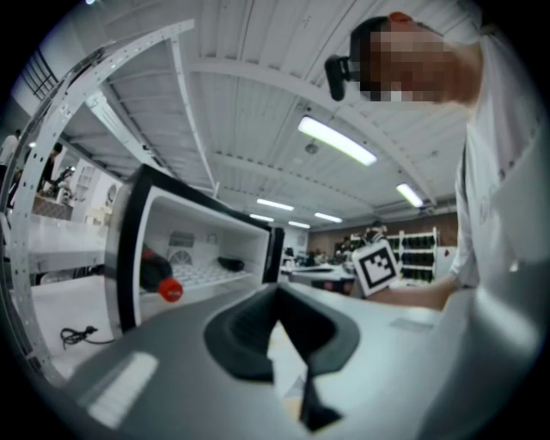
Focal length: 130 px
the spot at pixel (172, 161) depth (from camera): 1130mm
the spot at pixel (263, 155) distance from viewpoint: 2484mm
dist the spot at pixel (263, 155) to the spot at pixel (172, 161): 1743mm
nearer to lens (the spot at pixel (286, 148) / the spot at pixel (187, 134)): the spot at pixel (187, 134)
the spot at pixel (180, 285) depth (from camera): 133mm
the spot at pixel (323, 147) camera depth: 1981mm
